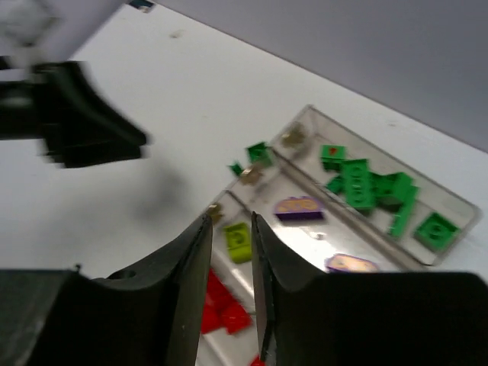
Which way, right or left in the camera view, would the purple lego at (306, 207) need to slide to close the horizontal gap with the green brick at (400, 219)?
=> right
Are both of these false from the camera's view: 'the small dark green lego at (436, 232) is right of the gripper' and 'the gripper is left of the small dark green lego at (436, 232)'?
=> no
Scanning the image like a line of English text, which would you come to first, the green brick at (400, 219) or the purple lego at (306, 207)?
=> the purple lego
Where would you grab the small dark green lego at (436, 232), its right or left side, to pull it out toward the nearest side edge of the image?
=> right
